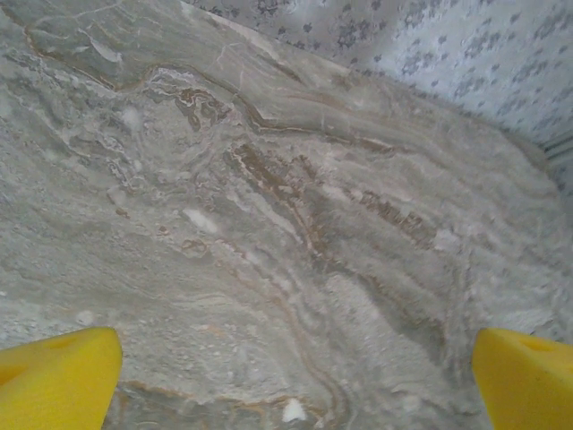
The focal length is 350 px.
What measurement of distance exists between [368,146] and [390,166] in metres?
0.04

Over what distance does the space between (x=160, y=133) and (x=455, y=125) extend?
464 mm

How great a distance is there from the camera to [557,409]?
0.07 m

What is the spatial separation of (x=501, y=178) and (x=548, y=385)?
1.974ft

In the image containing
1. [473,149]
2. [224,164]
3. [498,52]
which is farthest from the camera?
[473,149]

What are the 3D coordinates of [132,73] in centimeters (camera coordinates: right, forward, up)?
(-14.8, 32.7, 13.4)

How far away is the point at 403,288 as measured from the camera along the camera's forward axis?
396 mm

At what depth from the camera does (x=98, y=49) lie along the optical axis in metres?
0.32

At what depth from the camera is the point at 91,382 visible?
80mm

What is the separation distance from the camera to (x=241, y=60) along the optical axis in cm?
39.7

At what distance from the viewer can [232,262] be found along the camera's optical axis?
311mm

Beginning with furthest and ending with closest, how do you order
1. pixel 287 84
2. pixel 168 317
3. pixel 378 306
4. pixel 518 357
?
pixel 287 84 → pixel 378 306 → pixel 168 317 → pixel 518 357

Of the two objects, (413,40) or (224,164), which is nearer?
(224,164)

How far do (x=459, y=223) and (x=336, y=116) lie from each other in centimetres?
22.8

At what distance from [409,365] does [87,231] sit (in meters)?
0.33

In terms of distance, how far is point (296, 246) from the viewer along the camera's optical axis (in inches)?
13.71

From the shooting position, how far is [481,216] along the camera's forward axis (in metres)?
0.52

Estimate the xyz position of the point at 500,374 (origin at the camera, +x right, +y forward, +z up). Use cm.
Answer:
(5.0, 8.3, -3.8)

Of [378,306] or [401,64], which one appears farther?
[401,64]

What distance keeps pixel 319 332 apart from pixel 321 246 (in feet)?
0.28

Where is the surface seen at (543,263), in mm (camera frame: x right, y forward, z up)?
(403, 553, -77)

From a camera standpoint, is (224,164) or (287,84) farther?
(287,84)

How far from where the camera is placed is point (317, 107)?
1.410ft
